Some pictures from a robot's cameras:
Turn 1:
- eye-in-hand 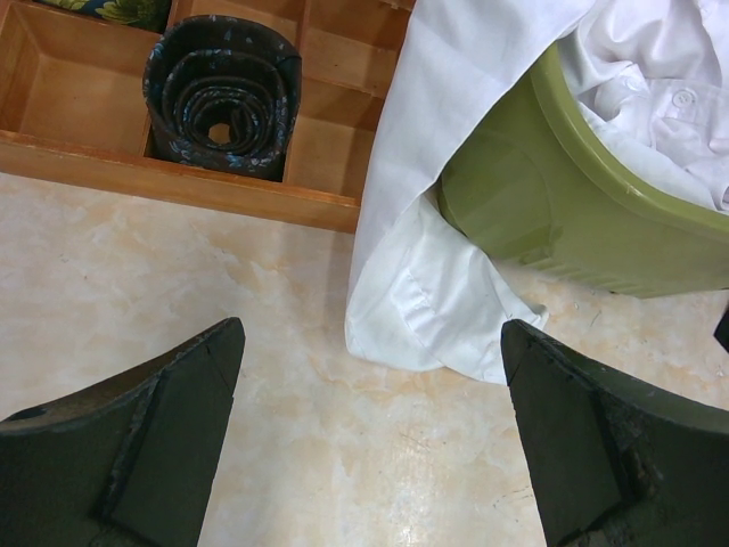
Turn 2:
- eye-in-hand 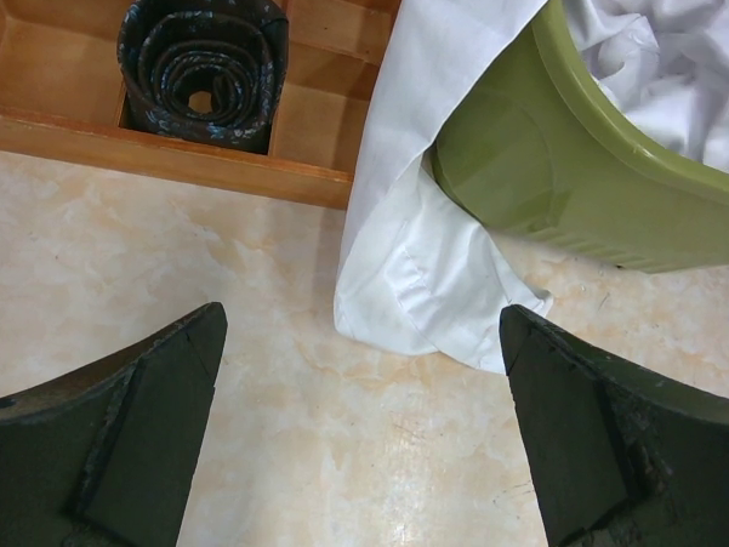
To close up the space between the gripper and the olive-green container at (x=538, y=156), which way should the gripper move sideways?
Right
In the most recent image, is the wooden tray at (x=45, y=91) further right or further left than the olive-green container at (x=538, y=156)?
Left
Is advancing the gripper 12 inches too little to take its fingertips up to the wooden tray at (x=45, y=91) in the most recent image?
No
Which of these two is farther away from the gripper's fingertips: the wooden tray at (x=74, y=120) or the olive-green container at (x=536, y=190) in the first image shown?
The wooden tray
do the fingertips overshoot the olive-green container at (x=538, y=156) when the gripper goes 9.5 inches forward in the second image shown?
Yes
